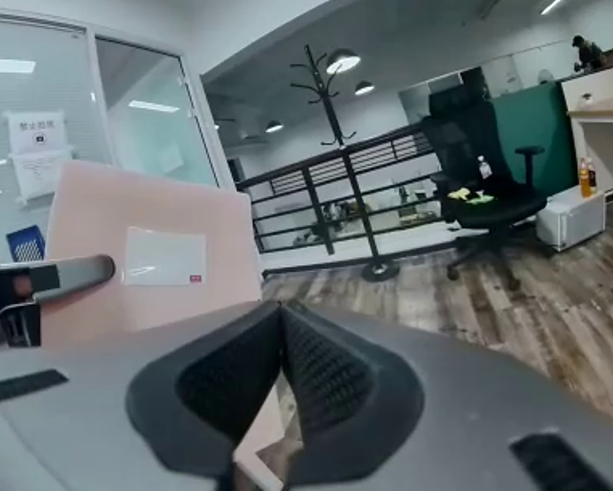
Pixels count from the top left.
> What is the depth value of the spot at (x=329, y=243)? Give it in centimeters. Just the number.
223.8
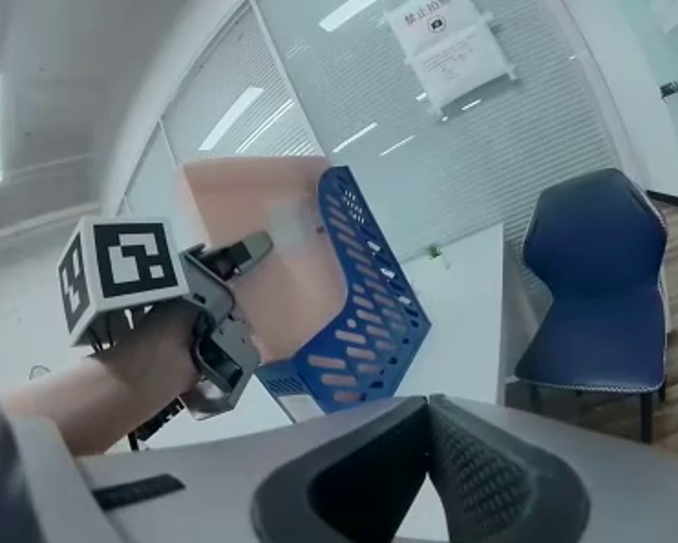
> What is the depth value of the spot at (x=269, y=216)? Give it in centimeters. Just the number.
32.8
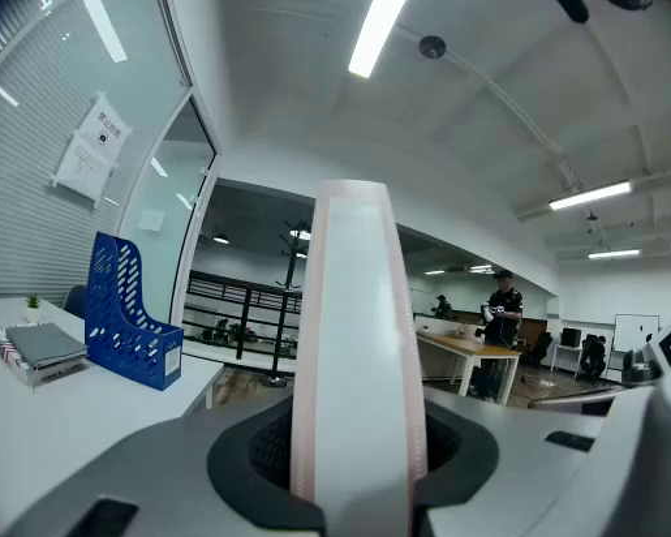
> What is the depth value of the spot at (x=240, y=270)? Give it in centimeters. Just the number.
567.6
